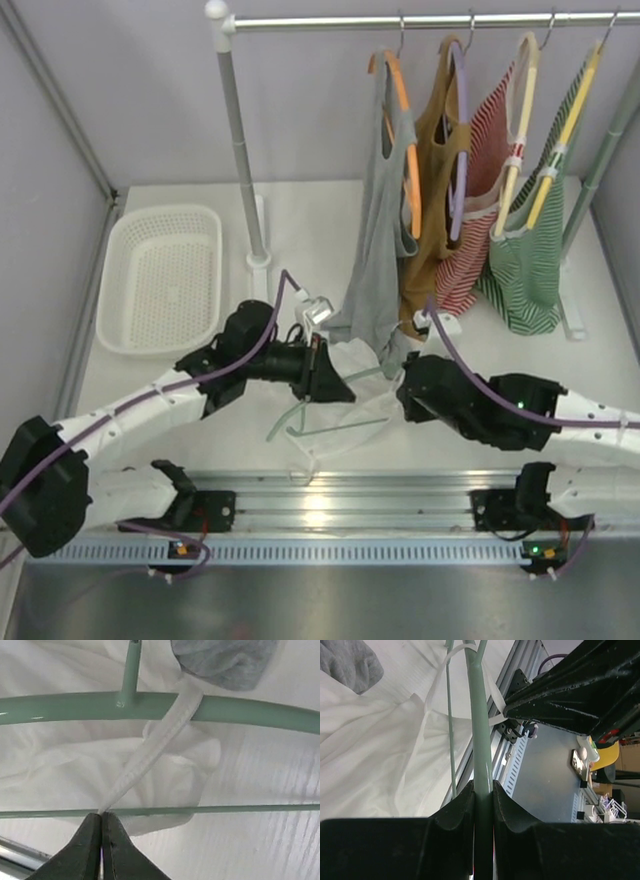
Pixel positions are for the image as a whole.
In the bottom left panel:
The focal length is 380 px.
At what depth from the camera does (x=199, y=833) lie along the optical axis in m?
0.298

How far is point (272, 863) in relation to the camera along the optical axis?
291 millimetres

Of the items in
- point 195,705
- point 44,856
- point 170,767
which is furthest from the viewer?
point 44,856

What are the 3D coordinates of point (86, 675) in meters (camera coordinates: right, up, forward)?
(-0.060, 0.068, 0.307)

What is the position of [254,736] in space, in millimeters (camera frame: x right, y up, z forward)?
(68, 17, 291)

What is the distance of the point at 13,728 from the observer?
31.6 centimetres

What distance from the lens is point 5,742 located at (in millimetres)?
318

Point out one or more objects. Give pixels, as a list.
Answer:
- hanger (48, 707)

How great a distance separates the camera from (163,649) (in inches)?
10.77

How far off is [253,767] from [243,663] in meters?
0.075

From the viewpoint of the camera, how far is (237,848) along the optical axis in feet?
0.964

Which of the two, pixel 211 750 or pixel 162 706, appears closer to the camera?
pixel 162 706

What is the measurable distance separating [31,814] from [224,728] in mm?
169

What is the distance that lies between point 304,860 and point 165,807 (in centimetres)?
10.8

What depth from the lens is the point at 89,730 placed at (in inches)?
12.04

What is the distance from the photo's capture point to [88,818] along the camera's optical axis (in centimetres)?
13.2

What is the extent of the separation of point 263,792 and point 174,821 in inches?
2.71
